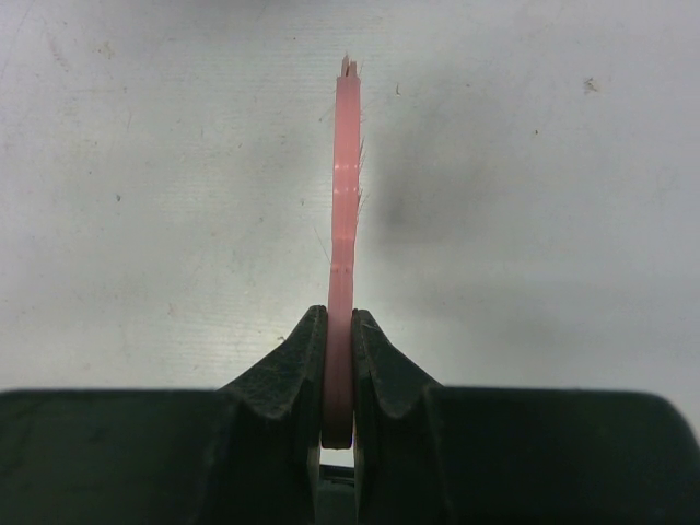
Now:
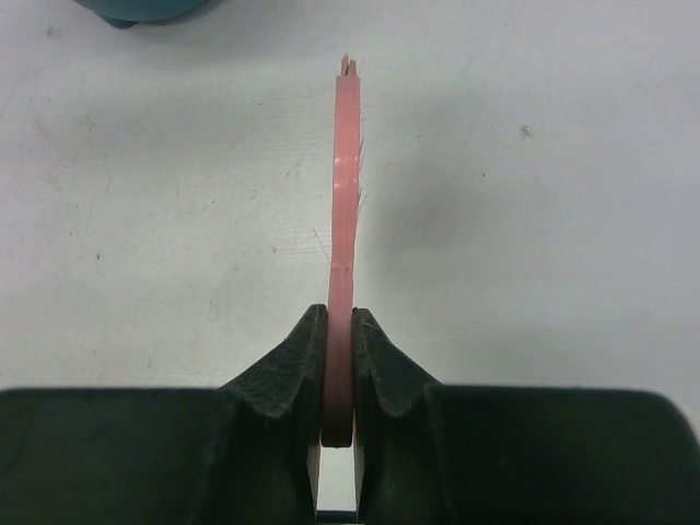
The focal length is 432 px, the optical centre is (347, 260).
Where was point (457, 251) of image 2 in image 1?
[499, 215]
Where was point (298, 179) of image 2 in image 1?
[331, 126]
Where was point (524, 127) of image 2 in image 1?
[589, 80]
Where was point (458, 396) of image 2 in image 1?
on the gripper
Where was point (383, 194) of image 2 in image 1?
[423, 147]
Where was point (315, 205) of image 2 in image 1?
hidden
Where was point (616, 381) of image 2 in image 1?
[655, 363]
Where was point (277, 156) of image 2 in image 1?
[310, 99]
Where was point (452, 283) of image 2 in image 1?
[490, 249]
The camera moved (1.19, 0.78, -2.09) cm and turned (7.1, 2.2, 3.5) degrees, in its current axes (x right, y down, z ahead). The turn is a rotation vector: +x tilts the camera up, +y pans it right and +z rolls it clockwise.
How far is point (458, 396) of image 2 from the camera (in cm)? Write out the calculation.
Same point in image 1: it moves with the camera, so can't triangulate
Depth ≈ 3.4 cm
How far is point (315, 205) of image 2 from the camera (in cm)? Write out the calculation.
Same point in image 1: hidden, so can't triangulate
Depth ≈ 37.5 cm
